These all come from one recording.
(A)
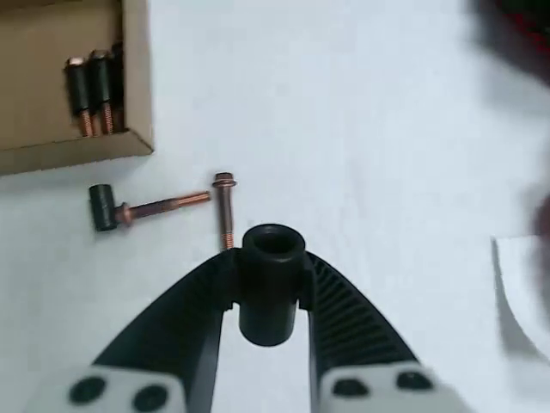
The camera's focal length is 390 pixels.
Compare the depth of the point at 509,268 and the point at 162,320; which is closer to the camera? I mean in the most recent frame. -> The point at 162,320.
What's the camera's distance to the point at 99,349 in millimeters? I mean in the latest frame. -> 295mm.
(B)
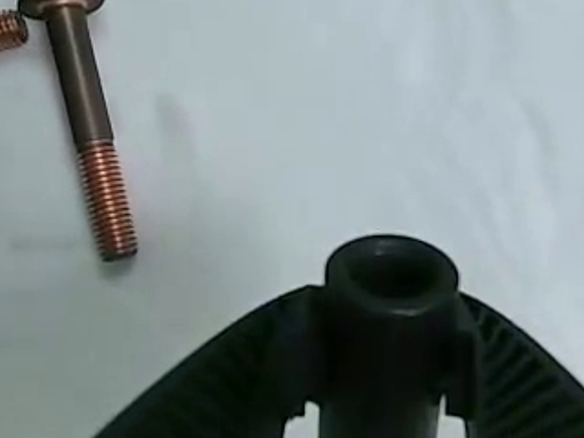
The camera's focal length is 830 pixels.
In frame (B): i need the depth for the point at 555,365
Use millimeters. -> 113mm.
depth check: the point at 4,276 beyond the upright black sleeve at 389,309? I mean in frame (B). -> Yep.
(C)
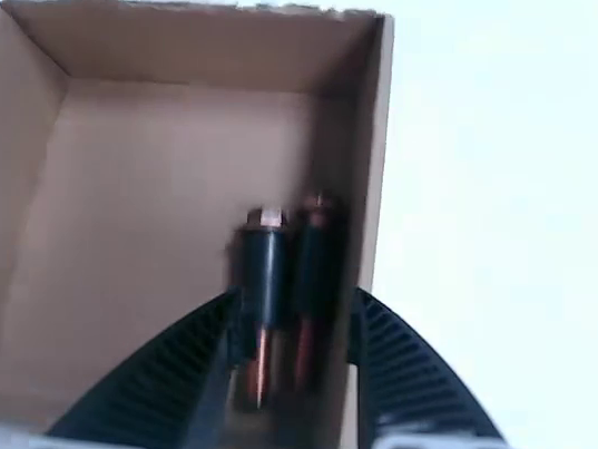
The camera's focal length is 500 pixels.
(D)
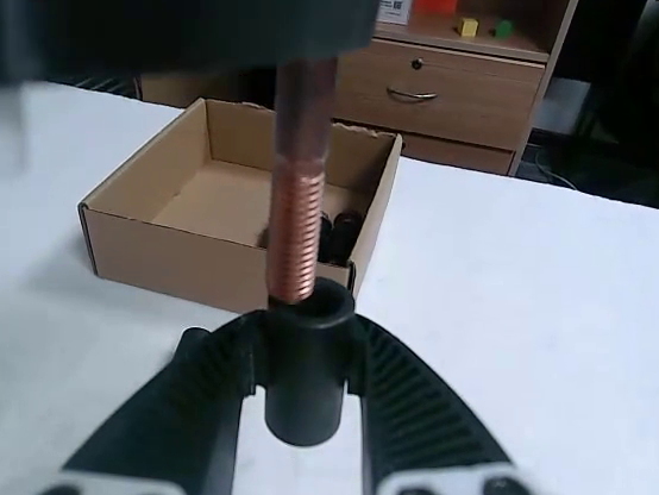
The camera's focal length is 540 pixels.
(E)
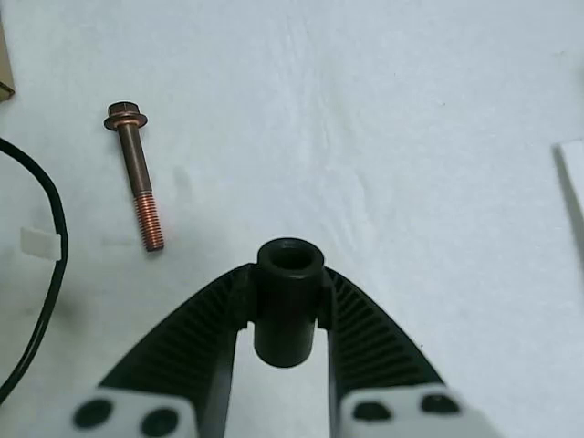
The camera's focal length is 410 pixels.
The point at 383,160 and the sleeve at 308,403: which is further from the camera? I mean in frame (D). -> The point at 383,160.
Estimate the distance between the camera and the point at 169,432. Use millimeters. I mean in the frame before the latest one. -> 89mm.
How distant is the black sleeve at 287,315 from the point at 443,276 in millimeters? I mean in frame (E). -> 100mm.
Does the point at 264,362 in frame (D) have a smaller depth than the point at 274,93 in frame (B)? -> Yep.
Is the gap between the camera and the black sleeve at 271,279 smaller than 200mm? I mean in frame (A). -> Yep.
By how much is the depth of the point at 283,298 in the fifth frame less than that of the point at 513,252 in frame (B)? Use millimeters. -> 70mm.
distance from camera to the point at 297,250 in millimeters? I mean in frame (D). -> 113mm.
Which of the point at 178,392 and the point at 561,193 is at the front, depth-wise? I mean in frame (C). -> The point at 178,392.
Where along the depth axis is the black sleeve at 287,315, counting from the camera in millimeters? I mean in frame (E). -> 125mm.
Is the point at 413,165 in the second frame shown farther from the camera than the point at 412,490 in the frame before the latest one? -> Yep.
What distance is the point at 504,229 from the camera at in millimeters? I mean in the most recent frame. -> 195mm.
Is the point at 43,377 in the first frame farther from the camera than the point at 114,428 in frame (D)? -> Yep.
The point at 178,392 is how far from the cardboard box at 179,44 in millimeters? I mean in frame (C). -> 153mm.
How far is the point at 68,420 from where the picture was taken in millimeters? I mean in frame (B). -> 207mm.
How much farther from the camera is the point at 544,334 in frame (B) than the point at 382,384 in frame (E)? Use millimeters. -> 106mm.
